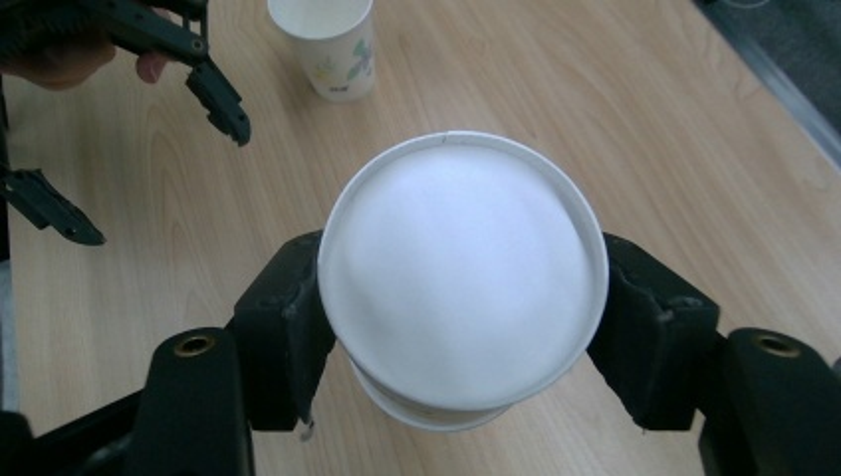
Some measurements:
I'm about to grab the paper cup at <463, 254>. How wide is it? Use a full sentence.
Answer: The real width of the paper cup at <463, 254> is roughly 53 millimeters.
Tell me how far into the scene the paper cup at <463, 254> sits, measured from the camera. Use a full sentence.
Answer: The paper cup at <463, 254> sits 79 millimeters from the camera.
